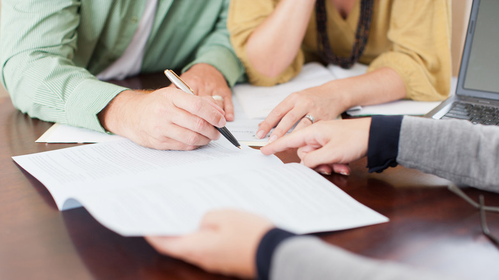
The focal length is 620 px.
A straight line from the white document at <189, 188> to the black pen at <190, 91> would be 7.4 inches long.
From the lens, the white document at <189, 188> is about 20.3 inches away.
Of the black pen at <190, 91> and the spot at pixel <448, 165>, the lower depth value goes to the spot at pixel <448, 165>.
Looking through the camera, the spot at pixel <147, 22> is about 37.6 inches away.
